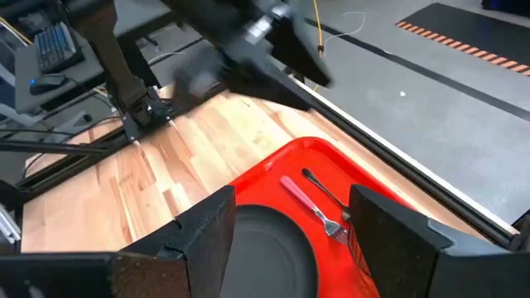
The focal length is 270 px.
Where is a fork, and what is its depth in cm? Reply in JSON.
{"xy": [335, 231], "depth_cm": 46.4}
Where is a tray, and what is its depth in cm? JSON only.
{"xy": [308, 152], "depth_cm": 59.1}
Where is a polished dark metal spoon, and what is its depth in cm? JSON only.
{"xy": [306, 172], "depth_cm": 55.6}
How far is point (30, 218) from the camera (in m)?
0.650
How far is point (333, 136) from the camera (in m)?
0.608
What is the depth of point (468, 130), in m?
1.599
